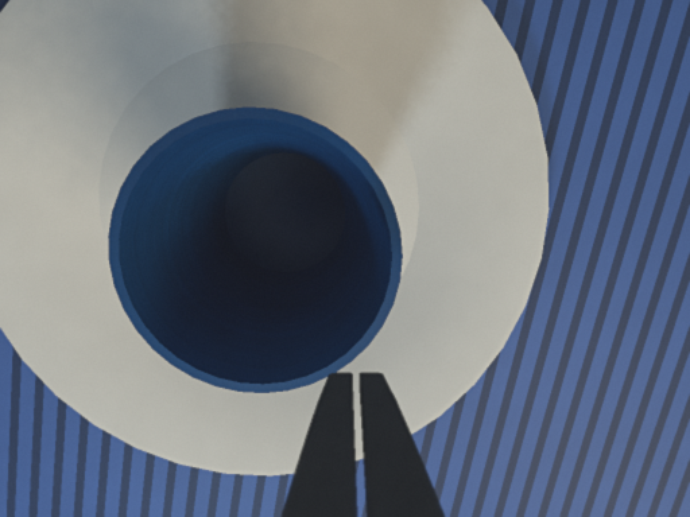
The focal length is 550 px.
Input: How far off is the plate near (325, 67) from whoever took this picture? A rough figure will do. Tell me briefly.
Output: The camera sees the plate near (325, 67) at a depth of 23 cm.
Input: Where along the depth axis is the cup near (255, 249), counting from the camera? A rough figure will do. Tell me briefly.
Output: The camera is separated from the cup near (255, 249) by 24 cm.
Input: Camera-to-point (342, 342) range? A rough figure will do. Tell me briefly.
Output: Seen from the camera, point (342, 342) lies at a depth of 17 cm.
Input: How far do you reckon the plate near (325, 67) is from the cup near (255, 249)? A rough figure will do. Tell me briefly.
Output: The straight-line distance between the plate near (325, 67) and the cup near (255, 249) is 8 cm.
